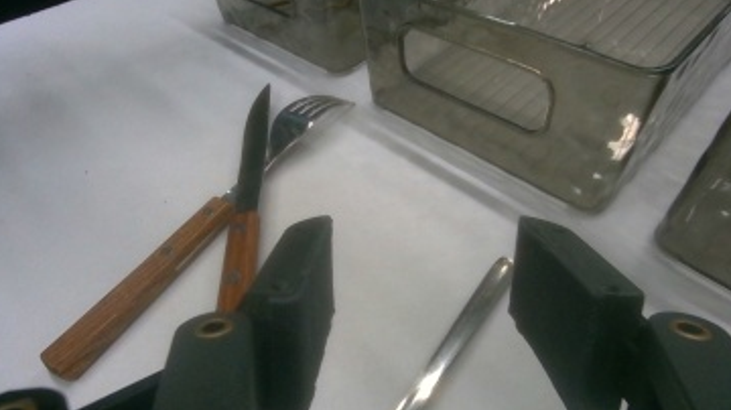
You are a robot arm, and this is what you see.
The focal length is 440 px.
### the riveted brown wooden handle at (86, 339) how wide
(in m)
0.016m

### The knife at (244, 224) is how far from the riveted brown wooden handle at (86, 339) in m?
0.077m

